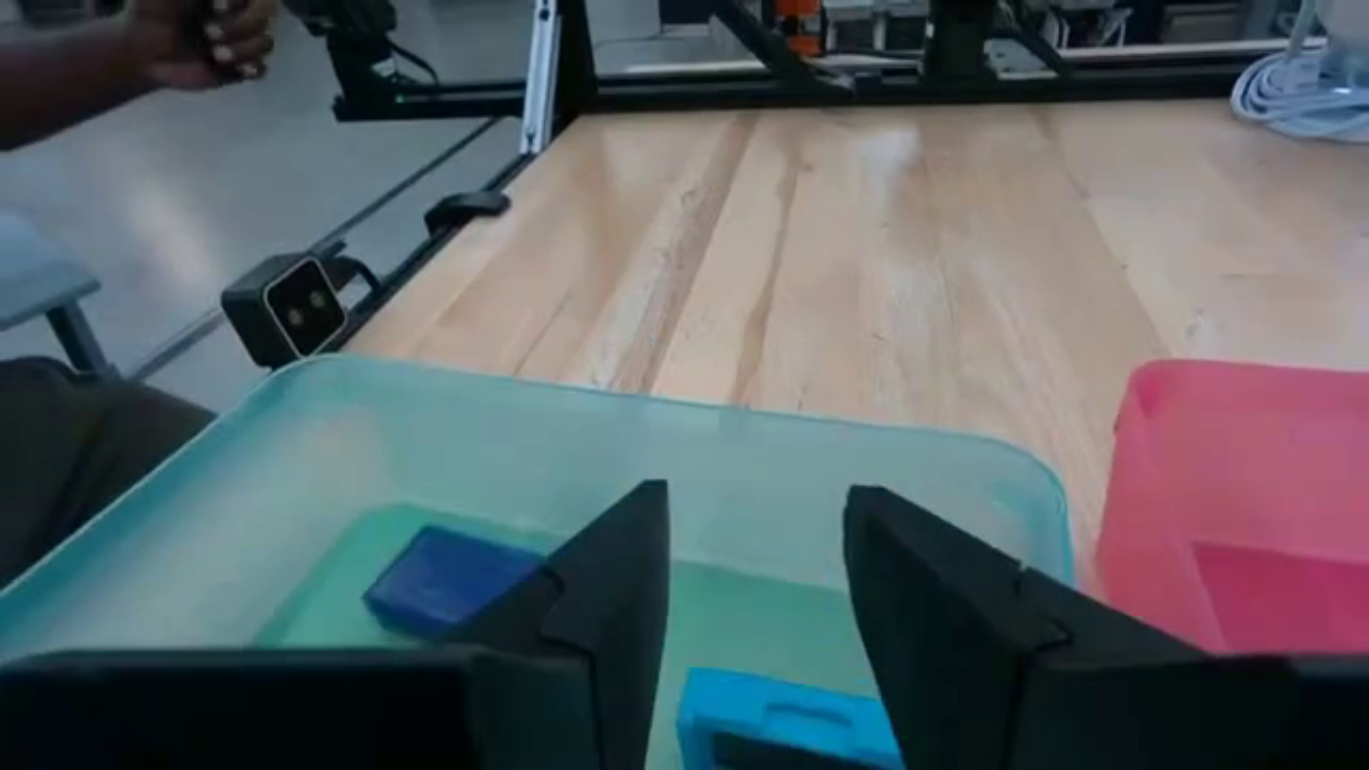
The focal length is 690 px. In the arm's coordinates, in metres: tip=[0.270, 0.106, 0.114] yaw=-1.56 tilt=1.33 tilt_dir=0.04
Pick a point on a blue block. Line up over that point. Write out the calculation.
Blue block: pixel (454, 570)
Spot straight below the gripper: below the image
Error right in the image ≈ -0.106 m
Error up in the image ≈ 0.085 m
Image right, in the arm's axes = (cos(yaw), sin(yaw)) = (cos(-1.56), sin(-1.56)) = (0.011, -1.000)
Image up, in the arm's axes = (-sin(yaw), cos(yaw)) = (1.000, 0.011)
Move = error right * image right + error up * image up = -0.106 * (0.011, -1.000) + 0.085 * (1.000, 0.011) = (0.084, 0.107) m
Target = tip + move = (0.270, 0.106) + (0.084, 0.107) = (0.354, 0.213) m
Distance to move = sqrt(0.084^2 + 0.107^2) = 0.136 m
Lined up before the move (within 0.02 m)? 0.136 >= 0.02, so no
